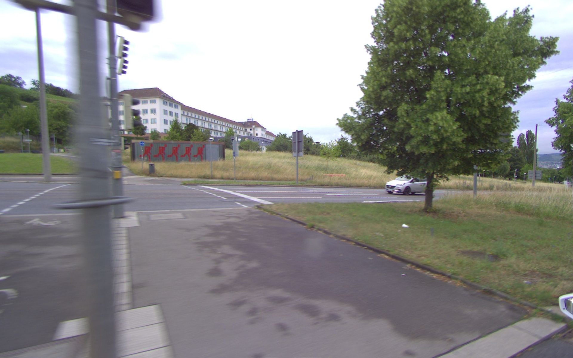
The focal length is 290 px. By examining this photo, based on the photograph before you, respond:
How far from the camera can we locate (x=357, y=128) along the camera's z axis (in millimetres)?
10154

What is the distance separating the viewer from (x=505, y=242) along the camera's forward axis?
6202 mm

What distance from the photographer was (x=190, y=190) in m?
14.2

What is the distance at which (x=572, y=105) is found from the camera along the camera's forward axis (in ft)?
63.7

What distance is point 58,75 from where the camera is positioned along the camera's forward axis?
5.32 feet

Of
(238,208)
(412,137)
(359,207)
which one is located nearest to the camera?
(412,137)

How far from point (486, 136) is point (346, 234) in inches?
234

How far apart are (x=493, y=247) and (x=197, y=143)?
1606 inches

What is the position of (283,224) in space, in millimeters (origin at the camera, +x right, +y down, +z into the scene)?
(-129, 1033, 7303)

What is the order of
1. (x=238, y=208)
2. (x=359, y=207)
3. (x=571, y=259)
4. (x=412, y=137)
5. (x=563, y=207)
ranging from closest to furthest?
(x=571, y=259), (x=412, y=137), (x=238, y=208), (x=359, y=207), (x=563, y=207)

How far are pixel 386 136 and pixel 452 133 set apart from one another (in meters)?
2.38

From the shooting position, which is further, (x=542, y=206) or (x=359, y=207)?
(x=542, y=206)

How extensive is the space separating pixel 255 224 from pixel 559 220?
1000 centimetres

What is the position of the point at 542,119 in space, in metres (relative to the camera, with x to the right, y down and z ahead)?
(17.53, -4.13, 20.34)

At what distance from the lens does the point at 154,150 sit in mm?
39181

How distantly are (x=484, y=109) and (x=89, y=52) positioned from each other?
10092mm

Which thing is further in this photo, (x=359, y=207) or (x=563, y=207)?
(x=563, y=207)

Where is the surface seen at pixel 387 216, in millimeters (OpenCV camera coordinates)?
(2751, 960, 8217)

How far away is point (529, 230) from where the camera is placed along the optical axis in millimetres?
7578

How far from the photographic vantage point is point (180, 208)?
28.5 ft

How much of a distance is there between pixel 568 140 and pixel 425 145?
17265 mm

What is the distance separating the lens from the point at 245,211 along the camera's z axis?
8699 mm

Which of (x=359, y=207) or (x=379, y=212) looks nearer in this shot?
(x=379, y=212)
